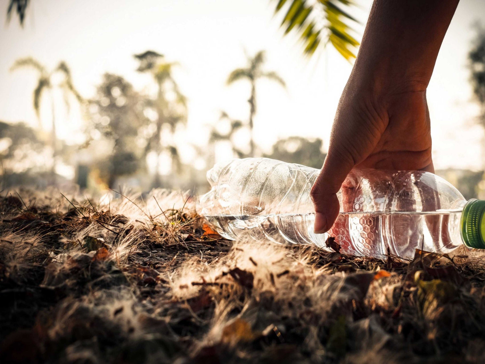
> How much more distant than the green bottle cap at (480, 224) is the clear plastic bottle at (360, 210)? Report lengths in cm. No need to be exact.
~8 centimetres.
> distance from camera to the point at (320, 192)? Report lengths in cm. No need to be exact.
~25 centimetres.
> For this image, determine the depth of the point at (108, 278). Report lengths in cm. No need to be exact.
~17 centimetres.
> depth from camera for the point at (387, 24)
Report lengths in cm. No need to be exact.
~25 centimetres.
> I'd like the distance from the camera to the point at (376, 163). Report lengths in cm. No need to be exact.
~31 centimetres.
